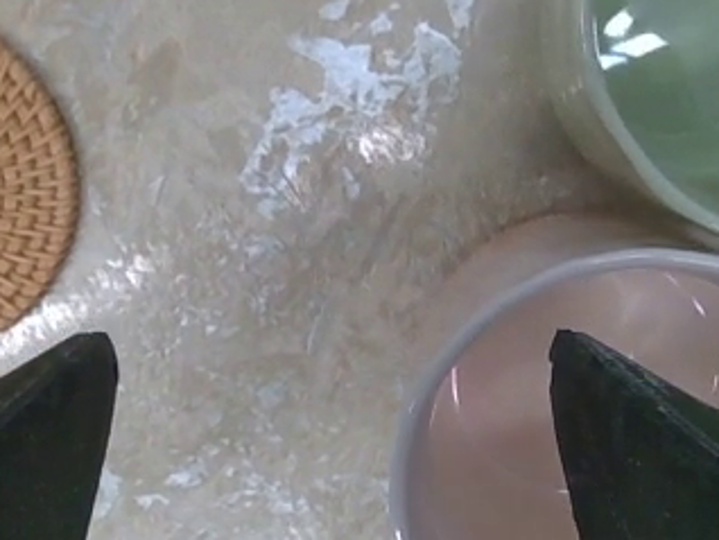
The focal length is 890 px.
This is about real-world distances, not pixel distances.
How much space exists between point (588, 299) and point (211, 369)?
0.10 meters

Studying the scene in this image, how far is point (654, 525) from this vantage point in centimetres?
10.2

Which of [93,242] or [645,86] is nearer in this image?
[645,86]

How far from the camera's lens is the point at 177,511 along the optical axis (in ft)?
0.86

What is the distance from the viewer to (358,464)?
0.25 metres

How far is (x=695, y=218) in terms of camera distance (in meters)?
0.16

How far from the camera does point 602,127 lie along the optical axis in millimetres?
159

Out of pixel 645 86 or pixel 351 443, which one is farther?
pixel 351 443

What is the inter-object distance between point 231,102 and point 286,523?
120mm

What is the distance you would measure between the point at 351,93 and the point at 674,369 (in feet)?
0.36

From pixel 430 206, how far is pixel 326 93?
0.134 feet

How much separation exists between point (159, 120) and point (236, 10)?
1.45 inches

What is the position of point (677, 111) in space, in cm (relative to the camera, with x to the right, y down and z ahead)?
(8.1, -4.0, 22.8)

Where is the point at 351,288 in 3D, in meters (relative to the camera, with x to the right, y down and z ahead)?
(-0.002, 0.005, 0.244)

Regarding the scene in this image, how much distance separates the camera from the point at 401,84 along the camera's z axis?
23.4 cm

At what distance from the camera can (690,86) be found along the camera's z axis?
0.23 metres

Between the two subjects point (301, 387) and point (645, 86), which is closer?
point (645, 86)

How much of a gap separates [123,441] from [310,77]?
11.8cm

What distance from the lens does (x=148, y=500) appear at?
0.857 feet

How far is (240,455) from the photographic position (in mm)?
256

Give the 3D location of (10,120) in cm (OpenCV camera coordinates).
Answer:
(-9.6, -4.1, 24.1)
